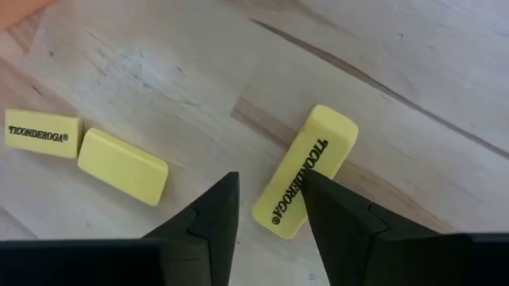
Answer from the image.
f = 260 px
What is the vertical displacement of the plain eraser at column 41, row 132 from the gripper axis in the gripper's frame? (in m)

up 0.010

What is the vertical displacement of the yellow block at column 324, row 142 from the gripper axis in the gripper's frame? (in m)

up 0.016

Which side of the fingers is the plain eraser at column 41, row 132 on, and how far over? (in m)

left 0.127

